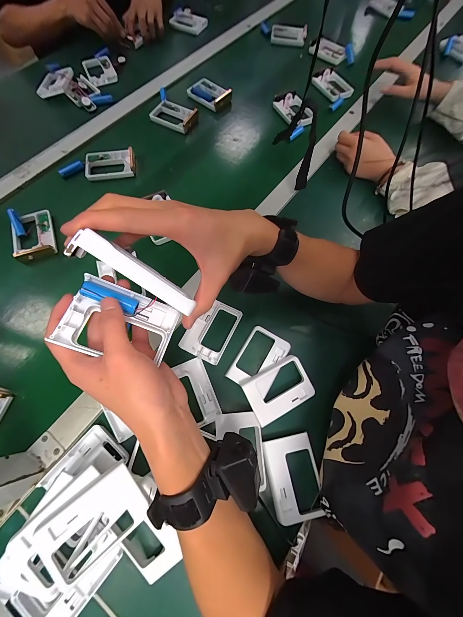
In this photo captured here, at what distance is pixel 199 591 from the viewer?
212 millimetres

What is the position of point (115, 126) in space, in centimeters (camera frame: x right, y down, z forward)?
(-26.1, -40.8, 55.8)

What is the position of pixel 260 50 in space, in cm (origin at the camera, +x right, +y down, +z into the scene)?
(8.7, -78.2, 75.8)

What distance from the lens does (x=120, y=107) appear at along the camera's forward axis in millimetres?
621

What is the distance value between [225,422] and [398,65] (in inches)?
35.04

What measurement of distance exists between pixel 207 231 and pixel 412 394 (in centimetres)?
25.0

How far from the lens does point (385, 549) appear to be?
192 mm

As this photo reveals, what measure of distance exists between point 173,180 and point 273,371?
473 mm

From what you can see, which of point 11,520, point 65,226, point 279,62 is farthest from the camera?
point 279,62

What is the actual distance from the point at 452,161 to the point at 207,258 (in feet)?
2.222

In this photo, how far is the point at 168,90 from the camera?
642 mm

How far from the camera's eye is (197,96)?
620 millimetres

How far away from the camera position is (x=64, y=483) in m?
0.277

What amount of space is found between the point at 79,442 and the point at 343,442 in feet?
1.109

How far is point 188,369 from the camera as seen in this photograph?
374 millimetres

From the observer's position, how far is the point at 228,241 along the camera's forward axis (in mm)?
218

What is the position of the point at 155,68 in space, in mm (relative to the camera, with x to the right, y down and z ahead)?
(-241, -763, 793)

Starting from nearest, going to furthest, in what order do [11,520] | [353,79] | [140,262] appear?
[140,262] < [11,520] < [353,79]

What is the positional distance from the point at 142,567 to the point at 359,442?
27.9 centimetres

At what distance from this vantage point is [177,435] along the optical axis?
0.662 ft

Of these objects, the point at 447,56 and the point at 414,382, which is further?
the point at 447,56

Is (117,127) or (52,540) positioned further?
(117,127)

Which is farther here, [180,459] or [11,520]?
[11,520]
